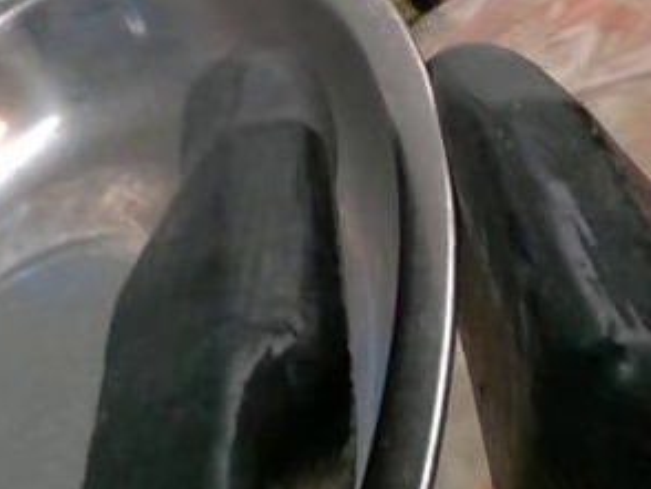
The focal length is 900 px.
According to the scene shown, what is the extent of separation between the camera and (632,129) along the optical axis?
482 mm

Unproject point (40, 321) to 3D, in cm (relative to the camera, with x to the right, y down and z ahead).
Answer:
(-5.6, 1.5, 17.8)

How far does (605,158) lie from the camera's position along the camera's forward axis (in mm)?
73

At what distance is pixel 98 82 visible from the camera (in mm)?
189

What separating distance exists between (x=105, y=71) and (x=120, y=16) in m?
0.01

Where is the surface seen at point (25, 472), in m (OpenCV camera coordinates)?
(-0.051, 0.038, 0.156)

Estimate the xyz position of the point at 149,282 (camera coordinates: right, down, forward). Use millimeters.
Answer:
(-14, 3, 70)

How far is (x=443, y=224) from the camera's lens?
3.03 inches

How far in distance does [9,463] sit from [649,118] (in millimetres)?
407

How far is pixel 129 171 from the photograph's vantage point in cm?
18.4

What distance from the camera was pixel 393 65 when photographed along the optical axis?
0.10 m

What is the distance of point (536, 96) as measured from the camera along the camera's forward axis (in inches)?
3.14

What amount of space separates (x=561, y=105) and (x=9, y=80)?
0.15 meters

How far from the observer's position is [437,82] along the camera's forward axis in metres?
0.09

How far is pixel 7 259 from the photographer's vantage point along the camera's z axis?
19.5 cm
